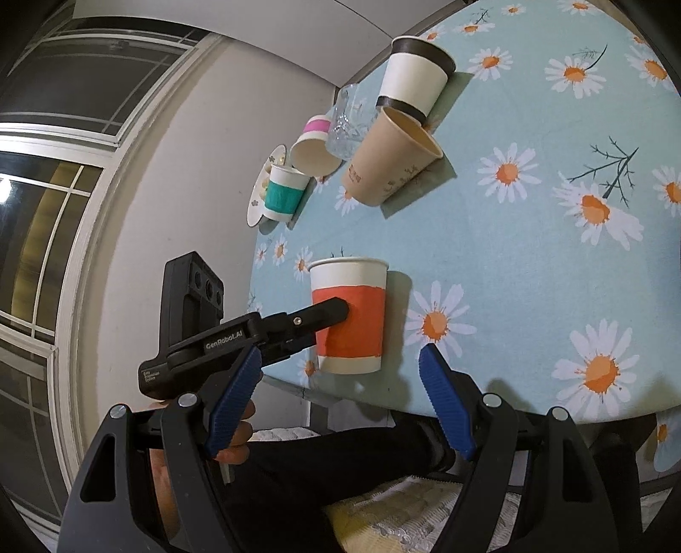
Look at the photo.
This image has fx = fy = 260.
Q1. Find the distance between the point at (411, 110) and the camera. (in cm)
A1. 21.1

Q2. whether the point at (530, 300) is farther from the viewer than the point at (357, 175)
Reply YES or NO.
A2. NO.

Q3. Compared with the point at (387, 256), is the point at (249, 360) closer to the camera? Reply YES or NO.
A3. YES.

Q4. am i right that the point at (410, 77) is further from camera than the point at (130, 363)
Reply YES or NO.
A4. NO.

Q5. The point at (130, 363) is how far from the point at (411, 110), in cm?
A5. 88.2

